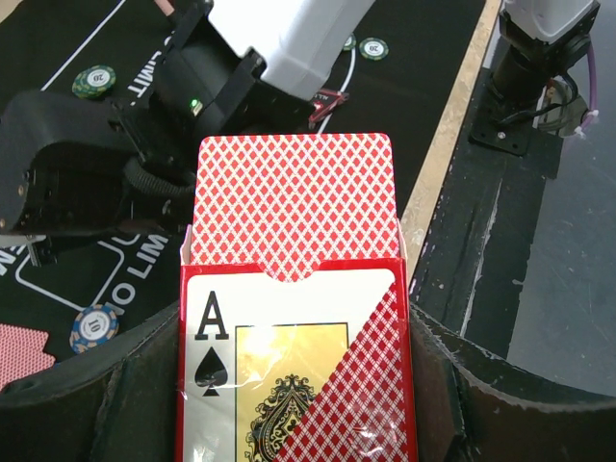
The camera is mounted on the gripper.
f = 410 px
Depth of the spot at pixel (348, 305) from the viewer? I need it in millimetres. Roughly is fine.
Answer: 113 mm
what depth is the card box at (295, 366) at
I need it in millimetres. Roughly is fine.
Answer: 109 mm
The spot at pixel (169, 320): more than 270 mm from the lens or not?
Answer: No
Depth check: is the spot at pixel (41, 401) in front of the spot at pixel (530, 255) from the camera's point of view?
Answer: Yes
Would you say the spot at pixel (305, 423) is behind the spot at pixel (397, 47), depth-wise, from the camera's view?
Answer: No
